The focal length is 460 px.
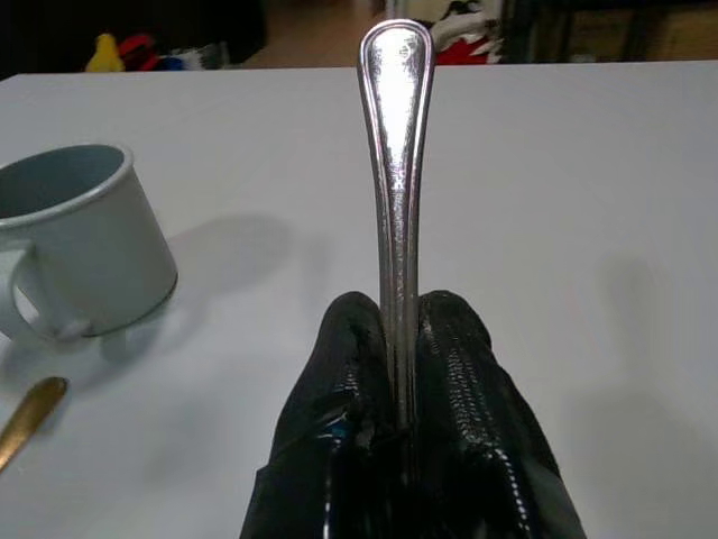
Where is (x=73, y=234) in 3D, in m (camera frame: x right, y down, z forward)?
(-0.131, -0.015, 0.210)

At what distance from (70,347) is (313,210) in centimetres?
17.5

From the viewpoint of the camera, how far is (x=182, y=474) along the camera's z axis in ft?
0.646

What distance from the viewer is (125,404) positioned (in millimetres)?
226

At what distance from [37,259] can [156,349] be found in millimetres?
73

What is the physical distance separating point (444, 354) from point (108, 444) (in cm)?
20.0

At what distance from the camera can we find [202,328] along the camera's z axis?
25.7 centimetres

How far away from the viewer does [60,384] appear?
23.6 cm

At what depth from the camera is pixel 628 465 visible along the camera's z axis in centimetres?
18.2

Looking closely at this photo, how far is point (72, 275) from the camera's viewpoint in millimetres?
221

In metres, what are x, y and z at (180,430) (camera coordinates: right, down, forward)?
(-0.082, 0.077, 0.213)

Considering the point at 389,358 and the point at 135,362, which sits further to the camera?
the point at 135,362

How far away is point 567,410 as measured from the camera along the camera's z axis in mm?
202

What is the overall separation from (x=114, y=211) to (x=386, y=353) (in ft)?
0.624

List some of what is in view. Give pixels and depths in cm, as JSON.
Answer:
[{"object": "silver utensil", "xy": [396, 168], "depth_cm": 9.8}]

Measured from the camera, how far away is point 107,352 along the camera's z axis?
0.252m

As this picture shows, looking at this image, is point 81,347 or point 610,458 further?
point 81,347
